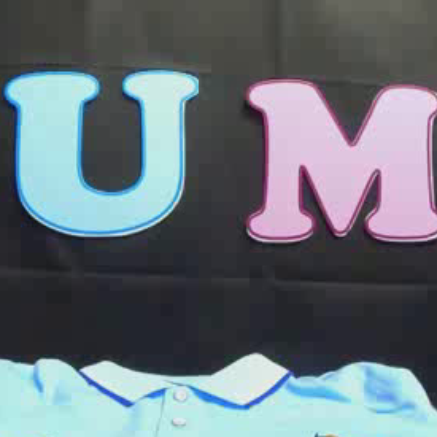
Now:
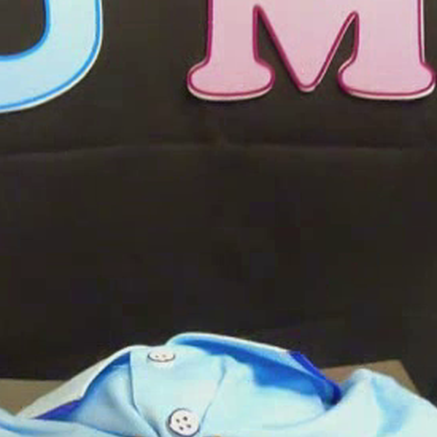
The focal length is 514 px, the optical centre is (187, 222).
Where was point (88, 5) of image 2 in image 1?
[174, 158]
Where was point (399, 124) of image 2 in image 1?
[416, 264]
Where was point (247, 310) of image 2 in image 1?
hidden
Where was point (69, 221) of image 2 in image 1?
[141, 331]
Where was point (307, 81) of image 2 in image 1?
[340, 228]
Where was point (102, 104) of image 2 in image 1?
[178, 236]
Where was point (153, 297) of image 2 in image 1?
hidden
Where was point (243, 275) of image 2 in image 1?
hidden
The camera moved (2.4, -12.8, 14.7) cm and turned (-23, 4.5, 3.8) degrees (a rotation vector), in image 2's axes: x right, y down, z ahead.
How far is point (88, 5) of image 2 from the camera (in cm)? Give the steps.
Match in image 1: (174, 158)
Lens distortion: too large to triangulate
Depth ~ 58.7 cm
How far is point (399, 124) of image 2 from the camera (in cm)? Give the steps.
Match in image 1: (416, 264)
Lens distortion: too large to triangulate
Depth ~ 71.0 cm
